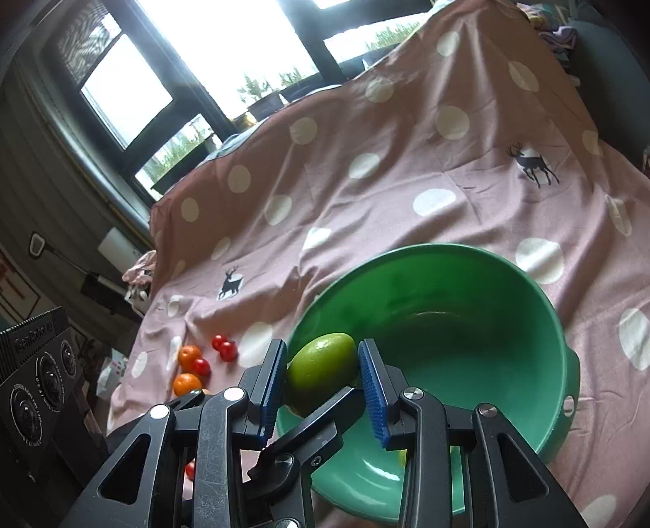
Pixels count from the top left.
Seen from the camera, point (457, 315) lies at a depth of 21 centimetres.
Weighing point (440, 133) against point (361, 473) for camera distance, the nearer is point (361, 473).
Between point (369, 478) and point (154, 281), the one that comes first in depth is point (369, 478).
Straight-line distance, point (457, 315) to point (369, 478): 16 centimetres.
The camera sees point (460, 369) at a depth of 19 centimetres.
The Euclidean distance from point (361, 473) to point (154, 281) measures 80 centimetres.
